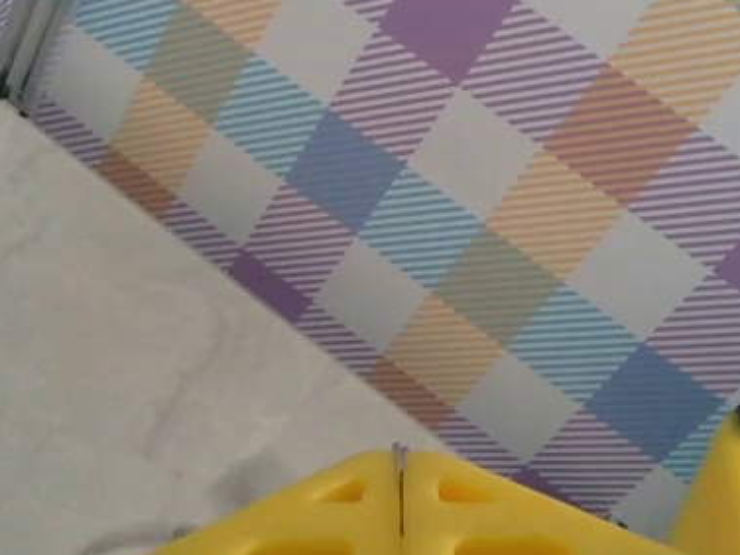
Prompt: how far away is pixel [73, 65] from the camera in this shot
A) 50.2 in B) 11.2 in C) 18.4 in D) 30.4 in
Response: D

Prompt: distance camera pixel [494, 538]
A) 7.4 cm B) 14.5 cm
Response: A

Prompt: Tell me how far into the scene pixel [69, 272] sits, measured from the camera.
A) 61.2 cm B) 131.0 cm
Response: A

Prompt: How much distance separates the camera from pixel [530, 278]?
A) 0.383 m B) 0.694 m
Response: B

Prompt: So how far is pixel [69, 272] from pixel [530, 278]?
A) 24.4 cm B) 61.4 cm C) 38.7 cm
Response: C

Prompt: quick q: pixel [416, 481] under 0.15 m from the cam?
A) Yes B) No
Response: A

